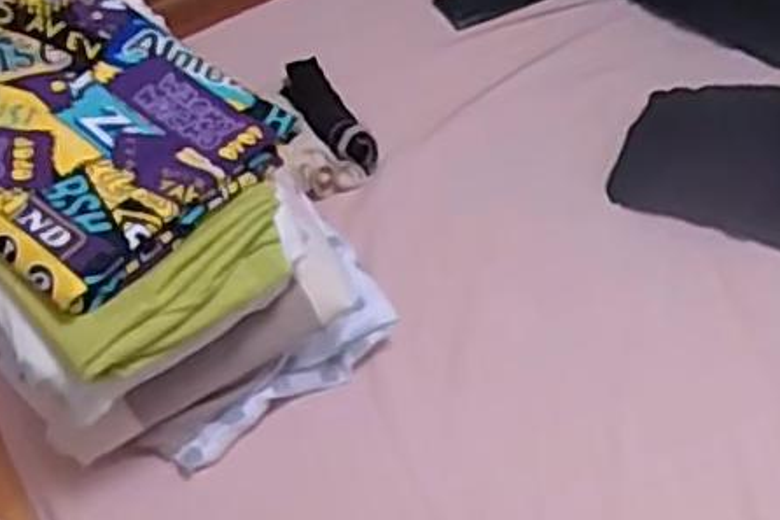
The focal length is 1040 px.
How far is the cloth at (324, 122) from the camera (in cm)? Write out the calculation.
Endpoints: (287, 63), (370, 174)
Real size ≈ 16.7 cm
Size in pixels = √((370 − 287)² + (174 − 63)²) = 139 px
Distance from the camera = focal length × real size / size in pixels = 1040 × 16.7 / 139 = 124.9 cm
